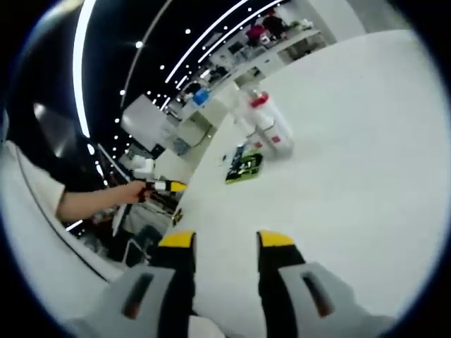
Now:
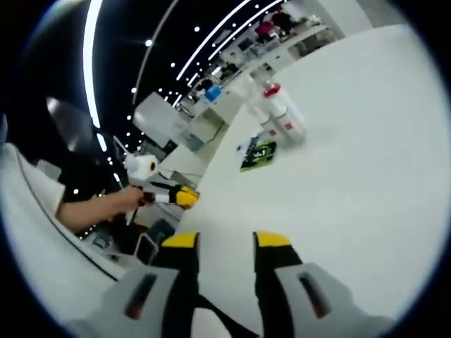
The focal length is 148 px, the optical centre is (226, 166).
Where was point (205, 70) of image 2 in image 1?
[194, 73]
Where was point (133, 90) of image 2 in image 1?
[122, 92]
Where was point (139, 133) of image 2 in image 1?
[126, 136]
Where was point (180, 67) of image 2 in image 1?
[169, 70]
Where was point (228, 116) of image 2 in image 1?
[216, 120]
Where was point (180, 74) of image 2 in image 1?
[169, 77]
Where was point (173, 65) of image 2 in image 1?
[162, 67]
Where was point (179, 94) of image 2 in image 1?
[167, 96]
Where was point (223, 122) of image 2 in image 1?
[211, 125]
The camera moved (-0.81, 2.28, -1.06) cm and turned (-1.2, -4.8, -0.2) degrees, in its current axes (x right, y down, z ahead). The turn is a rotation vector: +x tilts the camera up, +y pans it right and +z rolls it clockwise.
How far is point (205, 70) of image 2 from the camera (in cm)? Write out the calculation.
Same point in image 1: (194, 73)
Lens distortion: too large to triangulate
Depth by eye ≈ 457.8 cm
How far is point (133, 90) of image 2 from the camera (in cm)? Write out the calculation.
Same point in image 1: (122, 92)
Lens distortion: too large to triangulate
Depth by eye ≈ 296.7 cm
